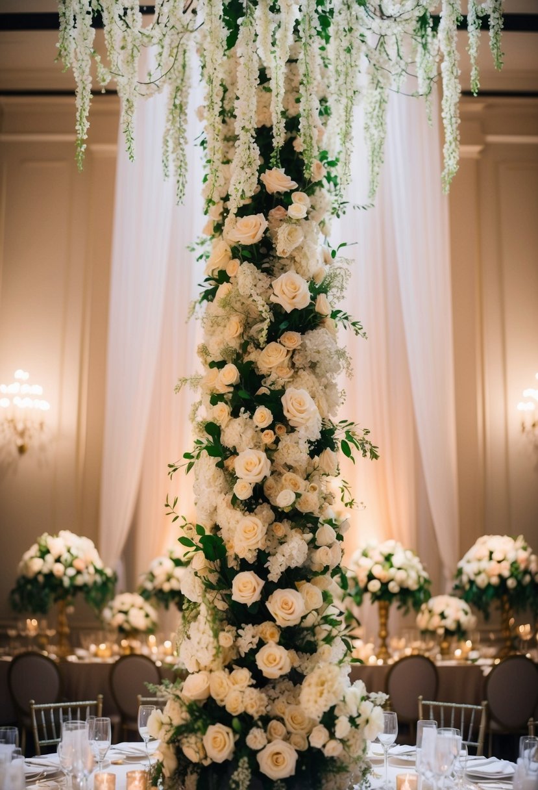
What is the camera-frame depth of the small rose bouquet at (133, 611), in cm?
600.8
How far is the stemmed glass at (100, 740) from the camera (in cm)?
279.9
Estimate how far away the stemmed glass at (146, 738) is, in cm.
293.8
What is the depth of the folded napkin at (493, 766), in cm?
320.7
